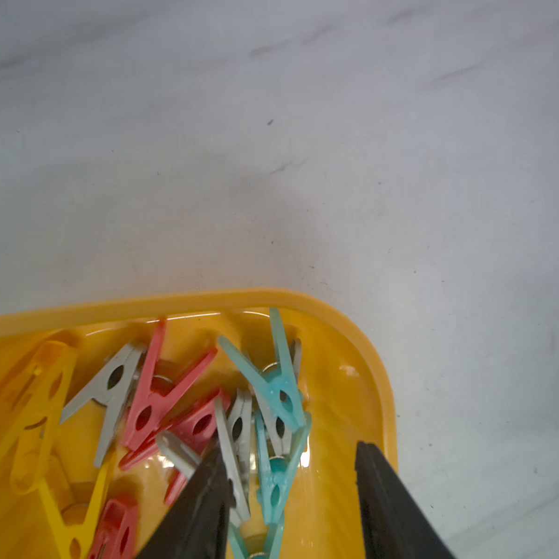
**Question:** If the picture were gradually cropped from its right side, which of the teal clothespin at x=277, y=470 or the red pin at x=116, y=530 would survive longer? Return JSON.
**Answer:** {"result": "the red pin"}

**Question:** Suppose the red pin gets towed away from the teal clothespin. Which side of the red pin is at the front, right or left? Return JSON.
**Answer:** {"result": "left"}

